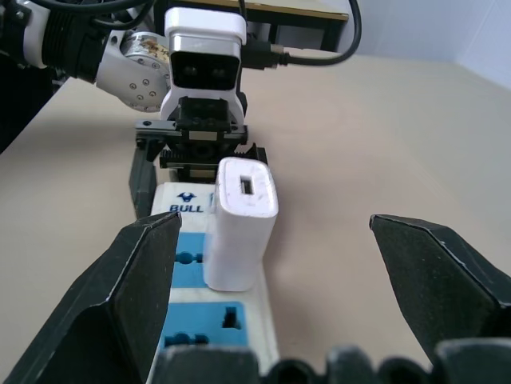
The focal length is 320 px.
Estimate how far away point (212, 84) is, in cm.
20.4
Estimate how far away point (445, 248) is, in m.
0.07
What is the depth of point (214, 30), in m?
0.18
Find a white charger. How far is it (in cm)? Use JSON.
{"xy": [245, 204], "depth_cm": 13.6}
